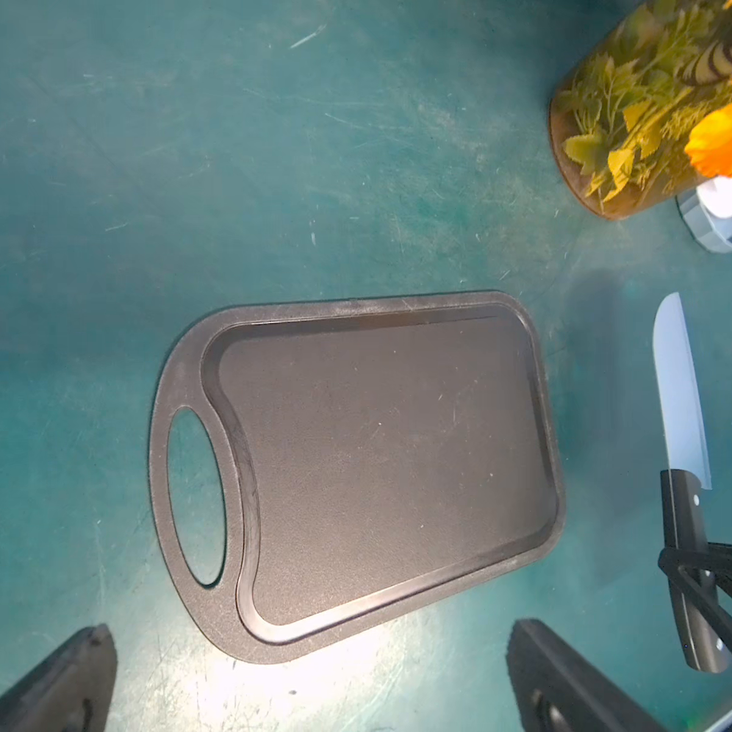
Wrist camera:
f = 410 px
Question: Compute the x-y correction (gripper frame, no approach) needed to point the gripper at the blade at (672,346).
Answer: 271 mm to the right / 26 mm down

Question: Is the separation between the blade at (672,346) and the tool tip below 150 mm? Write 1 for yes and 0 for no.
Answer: 0

